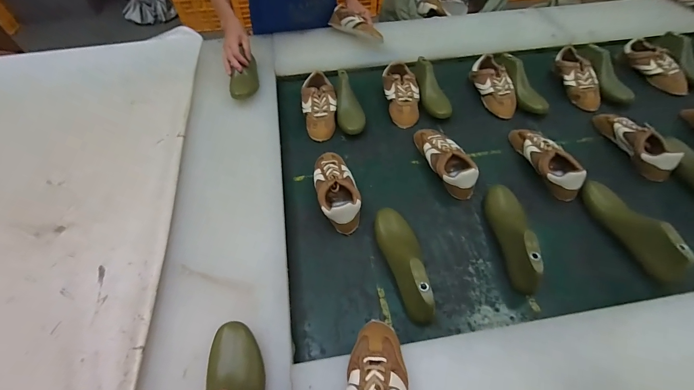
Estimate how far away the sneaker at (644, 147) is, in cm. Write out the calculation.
Edges: (594, 115), (669, 176)
True span across the line of sight ≈ 24.5 cm
Span in the image = √((669 - 594)² + (176 - 115)²) = 97 px
Focal length ≈ 320 px
Distance from the camera = focal length × true span / span in the image = 320 × 24.5 / 97 = 80.8 cm
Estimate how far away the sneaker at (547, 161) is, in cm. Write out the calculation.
Edges: (512, 130), (577, 195)
True span across the line of sight ≈ 22.1 cm
Span in the image = √((577 - 512)² + (195 - 130)²) = 92 px
Distance from the camera = focal length × true span / span in the image = 320 × 22.1 / 92 = 76.9 cm
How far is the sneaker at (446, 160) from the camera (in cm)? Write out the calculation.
Edges: (419, 129), (470, 197)
True span across the line of sight ≈ 20.7 cm
Span in the image = √((470 - 419)² + (197 - 129)²) = 85 px
Distance from the camera = focal length × true span / span in the image = 320 × 20.7 / 85 = 77.9 cm
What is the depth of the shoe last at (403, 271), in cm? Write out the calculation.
Edges: (383, 208), (431, 321)
True span across the line of sight ≈ 23.8 cm
Span in the image = √((431 - 383)² + (321 - 208)²) = 123 px
Distance from the camera = focal length × true span / span in the image = 320 × 23.8 / 123 = 61.9 cm
